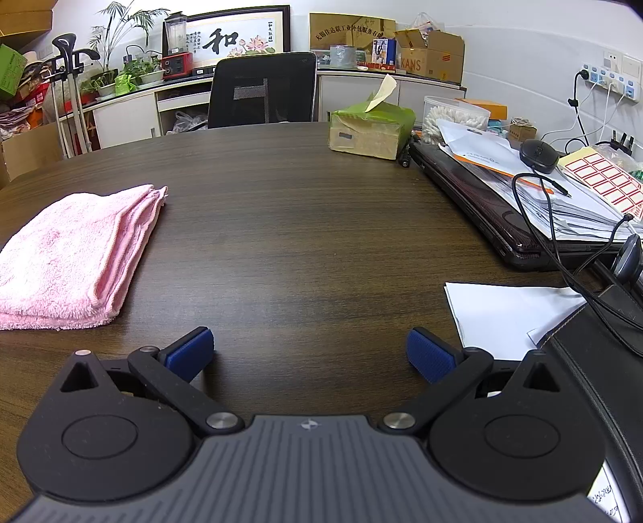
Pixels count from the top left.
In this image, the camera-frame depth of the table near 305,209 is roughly 10 in.
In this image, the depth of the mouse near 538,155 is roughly 11 in.
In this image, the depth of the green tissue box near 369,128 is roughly 14 in.
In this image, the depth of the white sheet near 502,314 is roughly 6 in.
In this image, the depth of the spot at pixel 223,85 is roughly 38 in.
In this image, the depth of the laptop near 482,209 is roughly 9 in.
